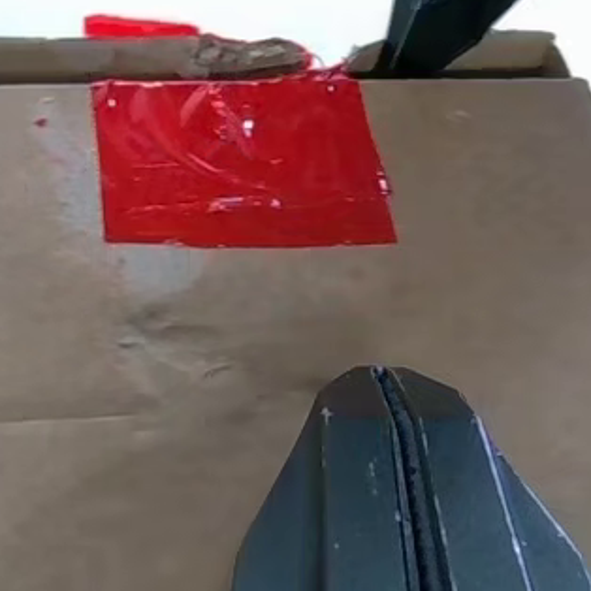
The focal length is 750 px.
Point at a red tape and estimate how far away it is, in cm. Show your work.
Position in the image: (211, 162)
Endpoints: (100, 169), (378, 156)
Span in the image = √((378 - 100)² + (169 - 156)²) = 278 px
True span ≈ 4.1 cm
Depth = focal length · true span / span in the image = 750 · 4.1 / 278 = 11.1 cm
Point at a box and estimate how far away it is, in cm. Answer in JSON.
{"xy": [15, 426], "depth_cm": 9.1}
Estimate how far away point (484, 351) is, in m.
0.110
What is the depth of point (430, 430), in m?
0.076
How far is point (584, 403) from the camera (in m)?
0.109
